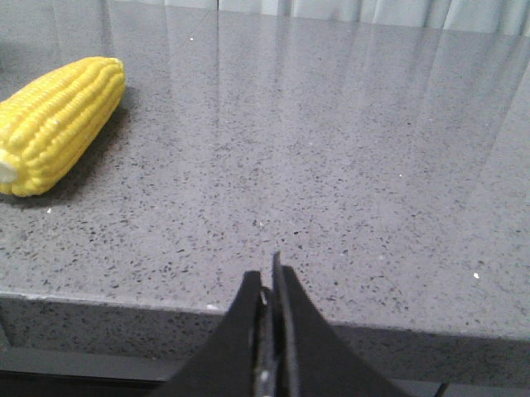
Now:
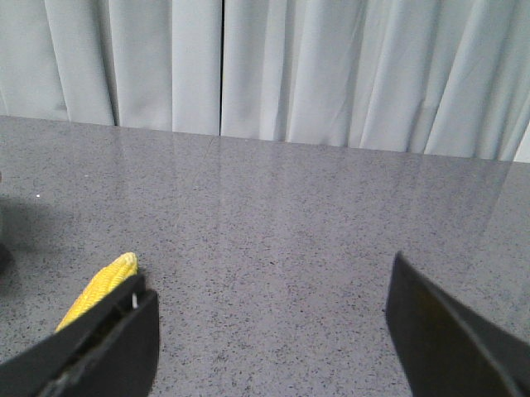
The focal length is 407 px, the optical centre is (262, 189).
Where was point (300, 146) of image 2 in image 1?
[307, 20]
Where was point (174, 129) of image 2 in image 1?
[166, 3]
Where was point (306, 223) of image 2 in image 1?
[317, 67]
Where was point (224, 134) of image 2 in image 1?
[222, 9]
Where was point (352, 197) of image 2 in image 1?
[367, 52]
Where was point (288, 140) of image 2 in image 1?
[293, 15]
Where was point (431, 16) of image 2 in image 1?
out of view
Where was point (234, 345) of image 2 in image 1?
[239, 140]
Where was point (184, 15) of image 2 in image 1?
out of view
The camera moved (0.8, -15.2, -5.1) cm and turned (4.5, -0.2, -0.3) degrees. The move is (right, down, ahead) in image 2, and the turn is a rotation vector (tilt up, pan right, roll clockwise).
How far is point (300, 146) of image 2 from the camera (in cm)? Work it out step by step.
In image 1: (307, 20)
Lens distortion: small
Corrected for the turn = (307, 20) rotated by (-4.5, 0.2, 0.3) degrees = (308, 57)
Disparity in y = 57 - 146 = -89 px
Pixels from centre = 57 - 189 = -132 px
Depth = (focal length * move down - pixels from centre * move ahead) / disparity = (407 * (-15.2) - (-132) * (-5.1)) / (-89) = (-6186.4 - 673.2) / (-89) = -6859.6 / (-89) = 77.1 cm
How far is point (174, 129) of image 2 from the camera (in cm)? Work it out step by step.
In image 1: (166, 3)
Lens distortion: small
Corrected for the turn = (166, 3) rotated by (-4.5, 0.2, 0.3) degrees = (171, 40)
Disparity in y = 40 - 129 = -89 px
Pixels from centre = 40 - 189 = -149 px
Depth = (focal length * move down - pixels from centre * move ahead) / disparity = (407 * (-15.2) - (-149) * (-5.1)) / (-89) = (-6186.4 - 759.9) / (-89) = -6946.3 / (-89) = 78.0 cm
